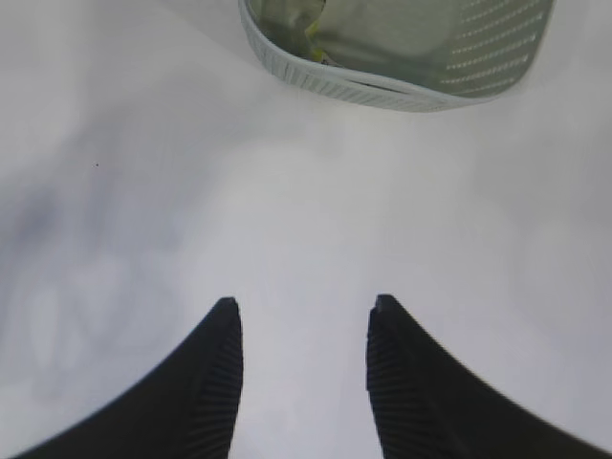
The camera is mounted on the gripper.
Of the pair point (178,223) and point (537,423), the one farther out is point (178,223).
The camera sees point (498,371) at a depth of 323 mm.
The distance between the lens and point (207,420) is 82 mm.
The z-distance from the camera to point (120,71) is 290 mm.
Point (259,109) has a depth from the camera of 301 mm.
